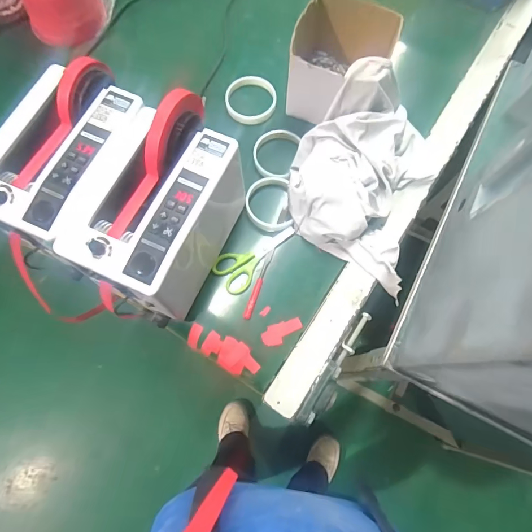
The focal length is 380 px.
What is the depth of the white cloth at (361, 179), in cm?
53.6
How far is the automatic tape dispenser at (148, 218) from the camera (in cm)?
49.4
